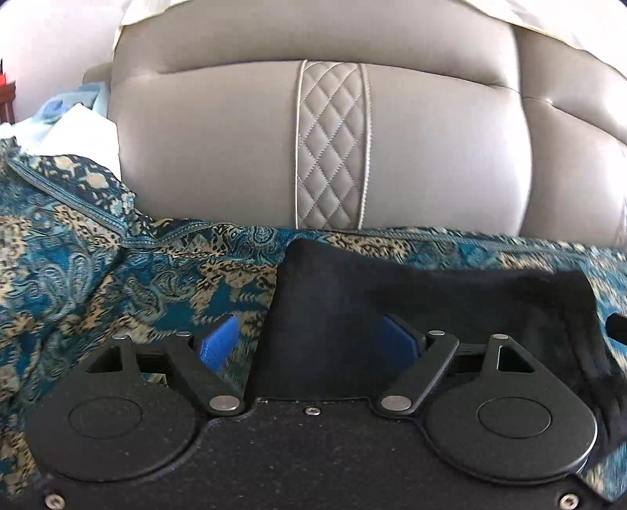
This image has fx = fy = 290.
From this vantage point, how far off is the spot at (390, 436)?
1. 3.5 centimetres
2. 4.9 centimetres
2
From this vantage point, how far off is the spot at (95, 295)?
1. 52.1 centimetres
2. 26.1 centimetres
2
From this vantage point, how far off is the spot at (87, 112)?
1. 29.9 centimetres
2. 19.7 centimetres
1
From this vantage point, how far off is the spot at (185, 32)?
1. 31.6 centimetres
2. 15.8 centimetres
1
From this vantage point, how far off is the spot at (405, 393)?
1. 2.9 centimetres
2. 6.3 centimetres
3. 1.4 centimetres
4. 13.4 centimetres
2
